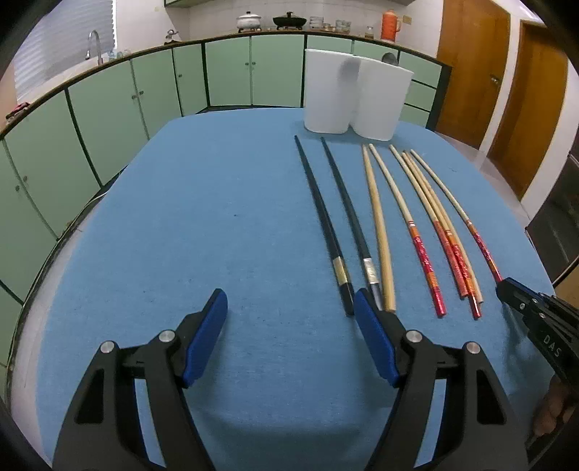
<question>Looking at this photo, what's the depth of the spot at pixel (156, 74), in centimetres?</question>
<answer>102.8 cm</answer>
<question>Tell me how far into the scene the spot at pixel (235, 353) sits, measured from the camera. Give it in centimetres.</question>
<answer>11.1 cm</answer>
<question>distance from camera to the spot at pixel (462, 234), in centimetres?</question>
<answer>17.7 cm</answer>
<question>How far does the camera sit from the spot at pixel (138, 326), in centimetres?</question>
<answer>11.3 cm</answer>
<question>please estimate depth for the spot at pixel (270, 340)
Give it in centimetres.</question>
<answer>11.7 cm</answer>
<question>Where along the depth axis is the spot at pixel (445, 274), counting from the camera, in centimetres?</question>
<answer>14.7 cm</answer>
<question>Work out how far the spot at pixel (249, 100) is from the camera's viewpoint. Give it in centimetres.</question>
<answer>175.3 cm</answer>
